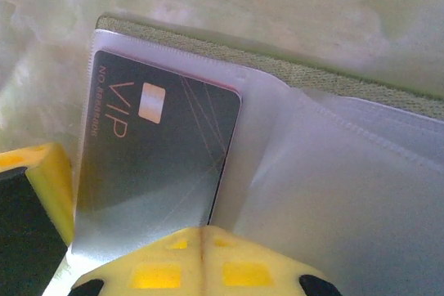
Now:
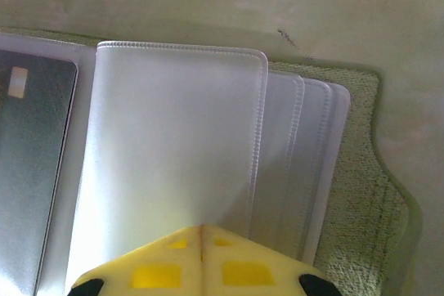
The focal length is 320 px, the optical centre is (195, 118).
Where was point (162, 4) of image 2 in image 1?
out of view
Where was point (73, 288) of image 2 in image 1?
on the gripper
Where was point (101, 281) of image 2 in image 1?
on the gripper
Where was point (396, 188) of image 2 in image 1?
out of view
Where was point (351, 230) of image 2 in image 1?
out of view
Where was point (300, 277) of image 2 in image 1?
on the gripper
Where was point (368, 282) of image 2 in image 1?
out of view
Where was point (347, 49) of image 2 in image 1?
out of view
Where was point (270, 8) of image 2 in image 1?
out of view
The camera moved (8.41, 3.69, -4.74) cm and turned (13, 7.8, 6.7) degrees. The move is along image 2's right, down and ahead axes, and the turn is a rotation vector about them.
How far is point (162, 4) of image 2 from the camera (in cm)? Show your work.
Match in image 1: out of view, so can't triangulate
Depth ≈ 11.0 cm
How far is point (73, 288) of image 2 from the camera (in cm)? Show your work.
Match in image 1: it moves with the camera, so can't triangulate
Depth ≈ 6.2 cm
